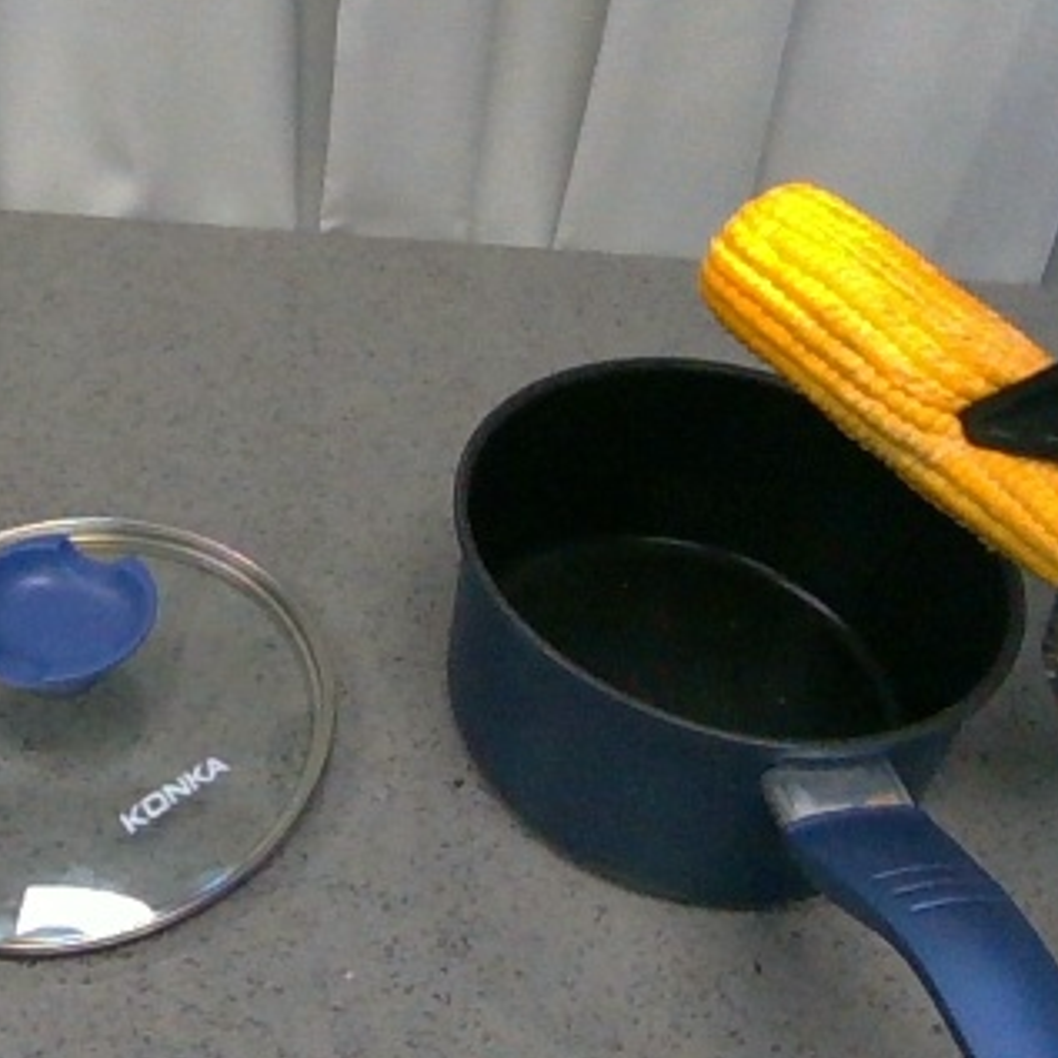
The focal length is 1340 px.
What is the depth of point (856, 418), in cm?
35.4
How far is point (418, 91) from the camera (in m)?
0.66
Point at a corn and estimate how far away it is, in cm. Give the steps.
Location: (852, 315)
Opposite edges: (904, 475), (1021, 333)
Size in pixels = sqrt((1021 - 904)**2 + (475 - 333)**2) = 184 px
Actual size ~ 4.9 cm
Distance from the camera = focal length * actual size / size in pixels = 1340 * 4.9 / 184 = 35.7 cm
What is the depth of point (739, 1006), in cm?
36.3
